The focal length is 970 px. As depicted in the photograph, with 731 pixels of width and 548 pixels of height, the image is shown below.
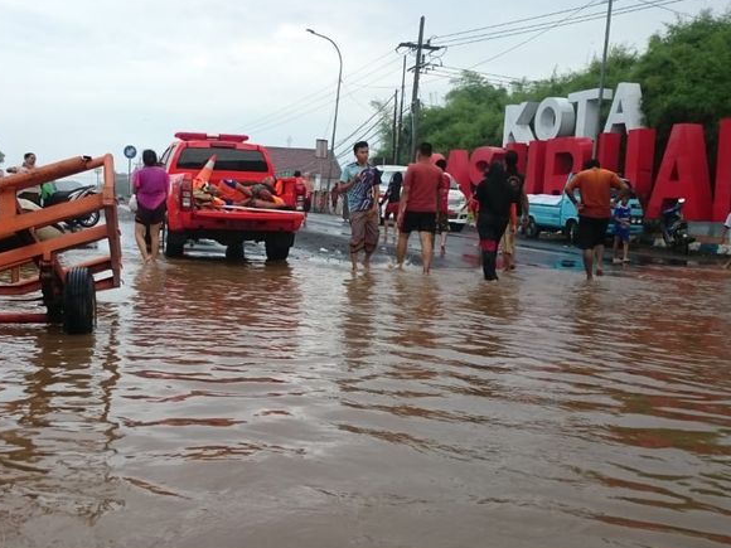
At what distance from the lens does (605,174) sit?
12.9m

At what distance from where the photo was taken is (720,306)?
34.9 feet

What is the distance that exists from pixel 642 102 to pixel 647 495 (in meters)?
33.1

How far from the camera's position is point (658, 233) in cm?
3132

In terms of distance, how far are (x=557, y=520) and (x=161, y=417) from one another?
1799 millimetres

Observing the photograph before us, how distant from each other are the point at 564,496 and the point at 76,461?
1.67 metres

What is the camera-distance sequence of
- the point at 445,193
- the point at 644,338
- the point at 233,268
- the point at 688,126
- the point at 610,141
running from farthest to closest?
the point at 610,141 → the point at 688,126 → the point at 445,193 → the point at 233,268 → the point at 644,338

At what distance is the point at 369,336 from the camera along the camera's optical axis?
667 centimetres

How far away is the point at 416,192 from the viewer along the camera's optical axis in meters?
12.6

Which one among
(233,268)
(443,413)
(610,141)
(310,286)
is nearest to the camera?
(443,413)

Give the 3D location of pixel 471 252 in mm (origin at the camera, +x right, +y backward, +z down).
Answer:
(2218, -20302, -446)

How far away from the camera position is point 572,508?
122 inches

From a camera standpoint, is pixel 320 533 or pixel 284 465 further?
pixel 284 465

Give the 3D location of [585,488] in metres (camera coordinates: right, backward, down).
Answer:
(0.75, -3.33, 0.73)

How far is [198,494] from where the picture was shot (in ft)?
9.97

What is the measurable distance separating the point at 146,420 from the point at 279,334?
2.66 metres

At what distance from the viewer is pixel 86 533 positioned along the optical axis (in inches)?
104

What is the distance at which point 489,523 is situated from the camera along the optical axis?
2.91m

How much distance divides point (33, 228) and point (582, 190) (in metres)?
8.46

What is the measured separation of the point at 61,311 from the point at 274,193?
25.8 ft

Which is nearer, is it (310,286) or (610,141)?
(310,286)

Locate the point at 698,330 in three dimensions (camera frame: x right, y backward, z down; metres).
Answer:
(2.79, -8.21, 0.48)

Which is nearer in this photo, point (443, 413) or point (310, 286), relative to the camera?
point (443, 413)
